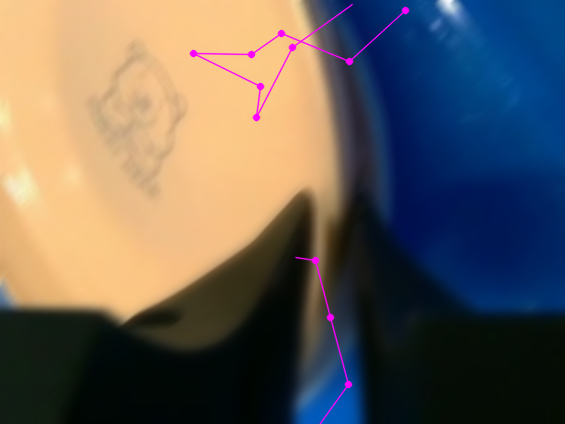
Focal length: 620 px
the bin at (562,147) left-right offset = Right by 7.2 cm.
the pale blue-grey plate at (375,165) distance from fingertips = 3.8 cm.
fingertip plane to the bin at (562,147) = 4.2 cm.
